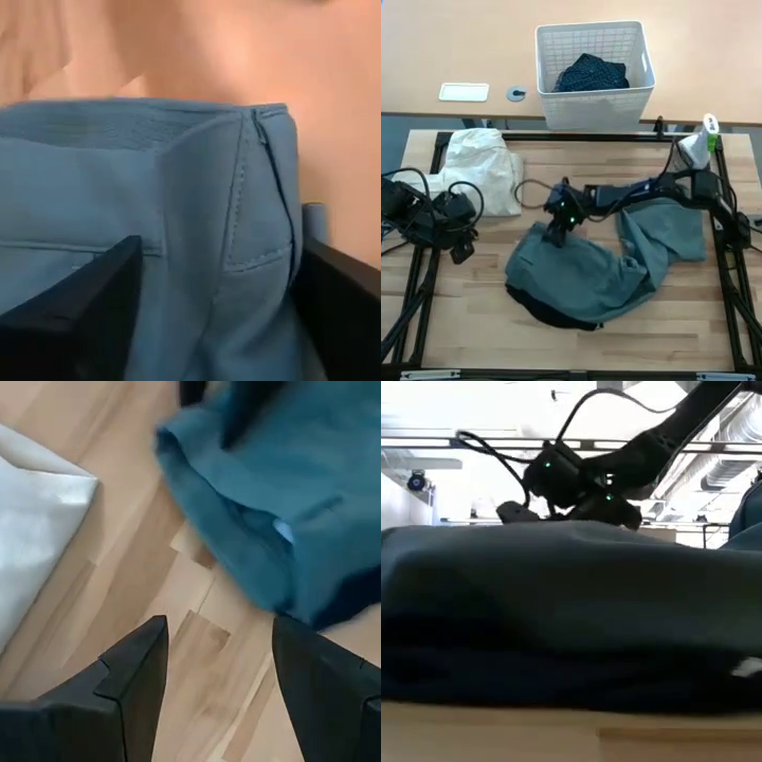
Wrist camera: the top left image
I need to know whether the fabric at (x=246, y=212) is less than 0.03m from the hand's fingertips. yes
